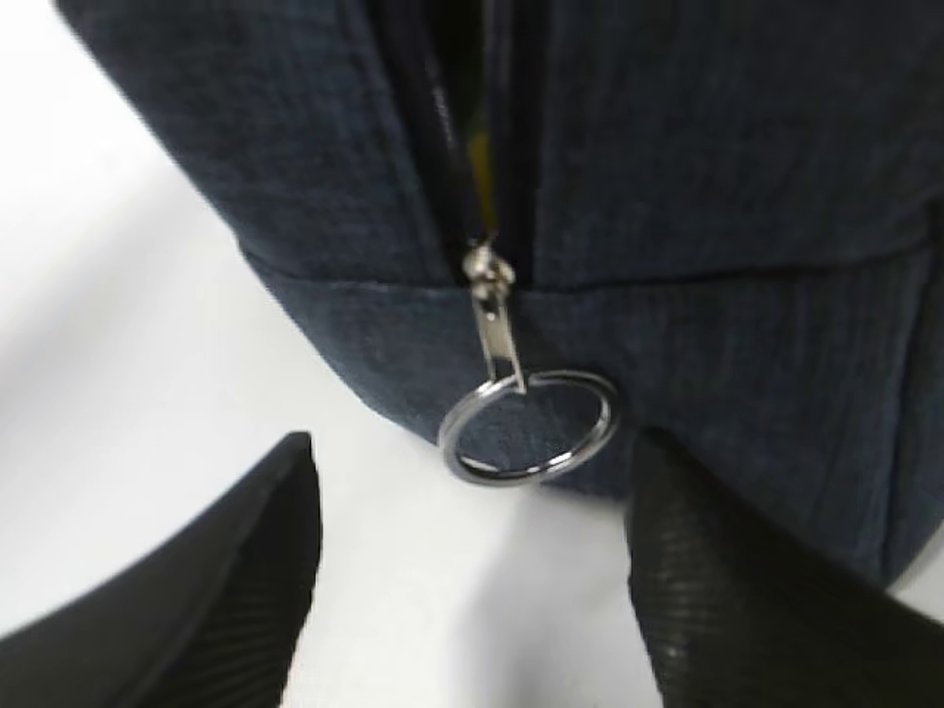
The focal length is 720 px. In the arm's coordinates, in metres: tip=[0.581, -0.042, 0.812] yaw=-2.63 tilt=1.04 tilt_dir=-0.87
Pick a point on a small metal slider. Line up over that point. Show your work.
Small metal slider: pixel (483, 272)
Spot straight below the gripper: (541, 566)
Gap right in the image ≈ 0.014 m (as if seen from straight overhead; perspective puts the point's pixel left of the landing spot)
Gap up in the image ≈ 0.014 m
Image right, in the arm's axes = (cos(yaw), sin(yaw)) = (cos(-2.63), sin(-2.63)) = (-0.872, -0.490)
Image up, in the arm's axes = (-sin(yaw), cos(yaw)) = (0.490, -0.872)
Move = gap right * image right + gap up * image up = 0.014 * (-0.872, -0.490) + 0.014 * (0.490, -0.872) = (-0.005, -0.019) m
New position = tip + move = (0.581, -0.042) + (-0.005, -0.019) = (0.576, -0.061) m
Length of the move = sqrt((-0.005)^2 + (-0.019)^2) = 0.01965 m
Lined up before the move (within 0.02 m)? 0.01965 < 0.02, so yes
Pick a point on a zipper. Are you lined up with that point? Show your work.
Zipper: pixel (450, 133)
Spot straight below the gripper: (541, 566)
Gap right in the image ≈ 0.016 m (as if seen from straight overhead; perspective puts the point's pixel left of the landing spot)
Gap up in the image ≈ 0.018 m
Image right, in the arm's axes = (cos(yaw), sin(yaw)) = (cos(-2.63), sin(-2.63)) = (-0.872, -0.490)
Image up, in the arm's axes = (-sin(yaw), cos(yaw)) = (0.490, -0.872)
Move = gap right * image right + gap up * image up = 0.016 * (-0.872, -0.490) + 0.018 * (0.490, -0.872) = (-0.005, -0.024) m
New position = tip + move = (0.581, -0.042) + (-0.005, -0.024) = (0.576, -0.066) m
Length of the move = sqrt((-0.005)^2 + (-0.024)^2) = 0.025 m
Lined up (within 0.02 m)? 0.025 >= 0.02, so no
